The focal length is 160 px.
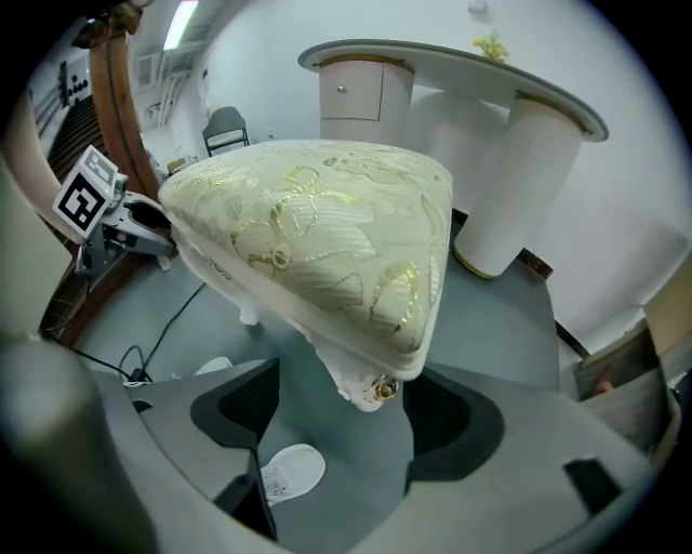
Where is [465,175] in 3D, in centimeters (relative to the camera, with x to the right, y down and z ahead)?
(69.9, -61.5, 70.1)

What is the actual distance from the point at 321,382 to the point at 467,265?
768mm

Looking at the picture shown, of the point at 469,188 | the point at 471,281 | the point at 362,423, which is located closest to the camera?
the point at 362,423

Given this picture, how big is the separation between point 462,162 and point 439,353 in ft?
3.244

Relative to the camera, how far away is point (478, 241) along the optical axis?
1.856 ft

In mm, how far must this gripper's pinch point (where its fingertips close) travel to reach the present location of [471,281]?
762

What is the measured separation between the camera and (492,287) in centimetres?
58.8

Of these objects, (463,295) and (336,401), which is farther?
(463,295)

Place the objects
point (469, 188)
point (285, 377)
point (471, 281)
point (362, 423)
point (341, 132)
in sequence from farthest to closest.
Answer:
point (469, 188)
point (471, 281)
point (341, 132)
point (285, 377)
point (362, 423)

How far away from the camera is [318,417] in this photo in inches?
12.66

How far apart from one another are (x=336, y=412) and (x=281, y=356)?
203 mm

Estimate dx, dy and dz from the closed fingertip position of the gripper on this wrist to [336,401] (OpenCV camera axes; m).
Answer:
(-0.007, 0.231, 0.237)

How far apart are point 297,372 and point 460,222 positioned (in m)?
1.170

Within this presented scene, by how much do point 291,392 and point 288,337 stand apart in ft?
0.489

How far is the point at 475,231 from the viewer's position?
22.25 inches

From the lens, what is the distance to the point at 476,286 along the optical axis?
59.2cm

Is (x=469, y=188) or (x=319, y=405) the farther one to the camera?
(x=469, y=188)

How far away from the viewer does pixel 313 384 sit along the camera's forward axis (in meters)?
0.368

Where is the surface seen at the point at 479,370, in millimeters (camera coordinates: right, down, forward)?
(433, 275, 392)

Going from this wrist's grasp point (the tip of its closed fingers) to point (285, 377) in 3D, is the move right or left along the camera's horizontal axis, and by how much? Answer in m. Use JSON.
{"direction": "left", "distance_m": 0.139}

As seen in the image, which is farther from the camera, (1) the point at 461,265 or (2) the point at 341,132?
(1) the point at 461,265

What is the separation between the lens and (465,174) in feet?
2.293

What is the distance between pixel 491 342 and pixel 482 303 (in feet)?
0.544

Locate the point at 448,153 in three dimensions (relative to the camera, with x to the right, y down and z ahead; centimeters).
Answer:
(59.2, -73.5, 67.9)

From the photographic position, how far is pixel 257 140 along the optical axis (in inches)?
56.03

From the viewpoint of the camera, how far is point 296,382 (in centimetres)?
37.1

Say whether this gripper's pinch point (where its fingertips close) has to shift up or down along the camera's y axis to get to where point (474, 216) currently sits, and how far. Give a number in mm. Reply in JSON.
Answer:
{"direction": "up", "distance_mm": 339}
